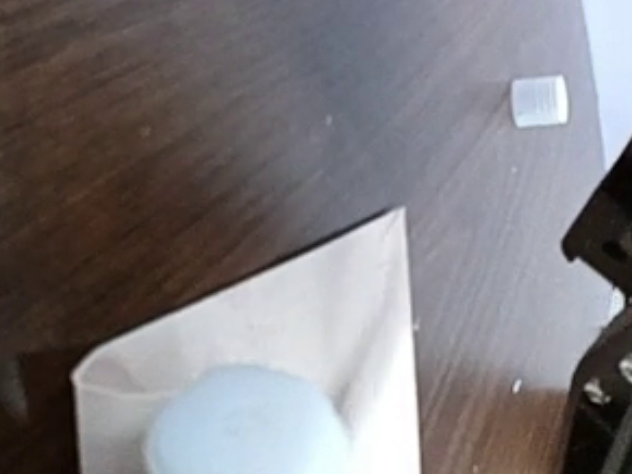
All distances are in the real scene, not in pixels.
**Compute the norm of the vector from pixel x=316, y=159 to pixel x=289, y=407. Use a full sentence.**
The vector from pixel x=316, y=159 to pixel x=289, y=407 has a length of 86 millimeters.

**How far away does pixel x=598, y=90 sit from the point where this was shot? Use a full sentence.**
Relative to the camera, pixel x=598, y=90 sits at a depth of 638 millimeters.

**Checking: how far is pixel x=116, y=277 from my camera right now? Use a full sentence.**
Pixel x=116, y=277 has a depth from the camera of 94 millimeters.

